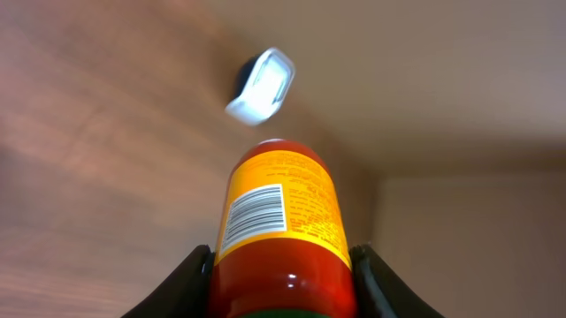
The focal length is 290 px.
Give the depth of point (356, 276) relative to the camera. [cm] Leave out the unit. 8.2
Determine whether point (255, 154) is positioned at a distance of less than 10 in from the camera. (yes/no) yes
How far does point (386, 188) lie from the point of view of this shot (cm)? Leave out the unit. 111.9
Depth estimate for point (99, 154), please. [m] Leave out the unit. 0.412
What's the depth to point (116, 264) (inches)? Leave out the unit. 16.2
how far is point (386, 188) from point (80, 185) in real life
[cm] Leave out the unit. 100.0
